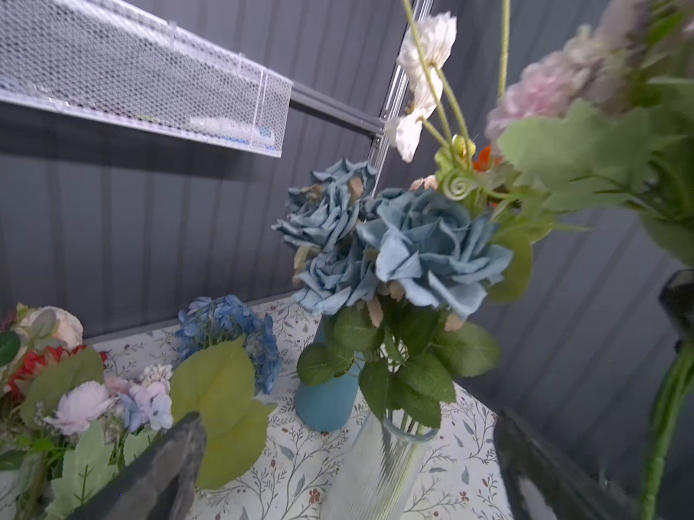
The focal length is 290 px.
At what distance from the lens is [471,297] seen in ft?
0.548

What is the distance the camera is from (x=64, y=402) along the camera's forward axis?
29.6cm

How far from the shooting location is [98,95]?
32.4 centimetres

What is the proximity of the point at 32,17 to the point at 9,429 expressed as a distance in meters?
0.396

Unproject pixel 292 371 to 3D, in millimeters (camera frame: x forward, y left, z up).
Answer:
(559, 105, -199)

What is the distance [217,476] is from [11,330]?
1.046 feet

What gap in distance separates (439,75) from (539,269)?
499mm

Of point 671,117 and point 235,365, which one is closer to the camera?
point 671,117

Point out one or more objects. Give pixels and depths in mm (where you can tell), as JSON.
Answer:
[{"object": "blue vase", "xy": [328, 405], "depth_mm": 444}, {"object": "clear ribbed vase", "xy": [381, 468]}]

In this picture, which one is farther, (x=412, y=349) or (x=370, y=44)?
(x=370, y=44)

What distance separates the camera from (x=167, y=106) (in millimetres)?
374

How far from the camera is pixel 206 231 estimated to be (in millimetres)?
584

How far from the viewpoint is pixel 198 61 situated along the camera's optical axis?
392 millimetres

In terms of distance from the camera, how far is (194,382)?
0.372m

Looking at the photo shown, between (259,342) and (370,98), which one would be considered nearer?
(259,342)

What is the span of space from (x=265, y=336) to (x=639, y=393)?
0.664m

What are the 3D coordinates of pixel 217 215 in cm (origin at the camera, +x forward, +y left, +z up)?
(58.3, 25.9, 8.3)

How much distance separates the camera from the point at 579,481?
0.065 m
